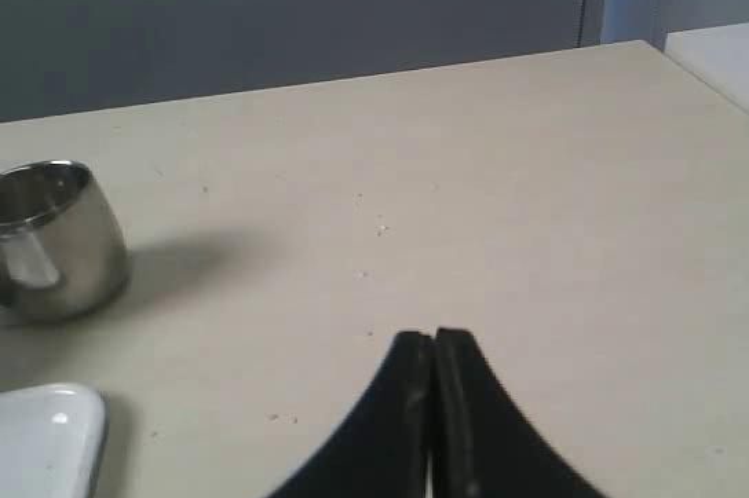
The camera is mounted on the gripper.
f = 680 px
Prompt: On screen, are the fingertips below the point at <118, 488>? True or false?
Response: False.

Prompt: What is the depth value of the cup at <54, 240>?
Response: Estimated at 36.7 centimeters.

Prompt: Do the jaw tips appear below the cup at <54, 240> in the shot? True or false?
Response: True.

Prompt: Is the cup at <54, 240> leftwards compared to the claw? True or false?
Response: true

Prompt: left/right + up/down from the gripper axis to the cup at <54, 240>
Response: Move the gripper 20.3 centimeters to the left and 7.7 centimeters down.

